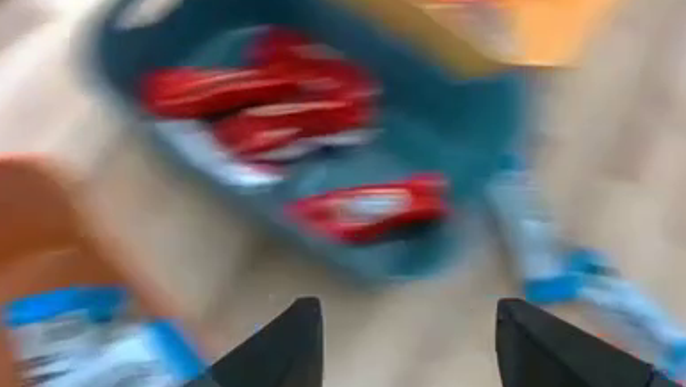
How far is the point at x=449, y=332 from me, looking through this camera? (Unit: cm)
32.6 centimeters.

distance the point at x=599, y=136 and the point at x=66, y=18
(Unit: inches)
14.1 inches.

